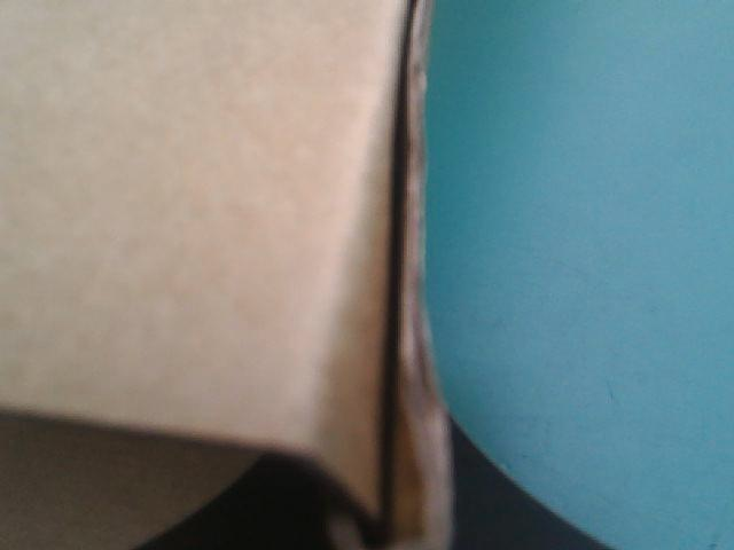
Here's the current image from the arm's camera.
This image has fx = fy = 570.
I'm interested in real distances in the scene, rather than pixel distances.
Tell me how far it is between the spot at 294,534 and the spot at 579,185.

225 mm

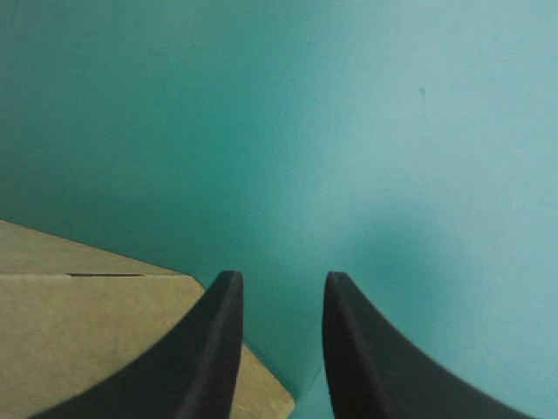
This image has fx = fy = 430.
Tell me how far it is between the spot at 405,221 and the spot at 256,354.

128 mm

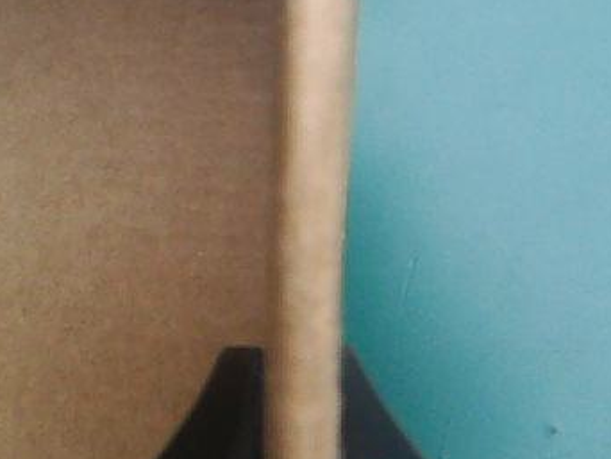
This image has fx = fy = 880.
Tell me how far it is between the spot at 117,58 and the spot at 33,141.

20 mm

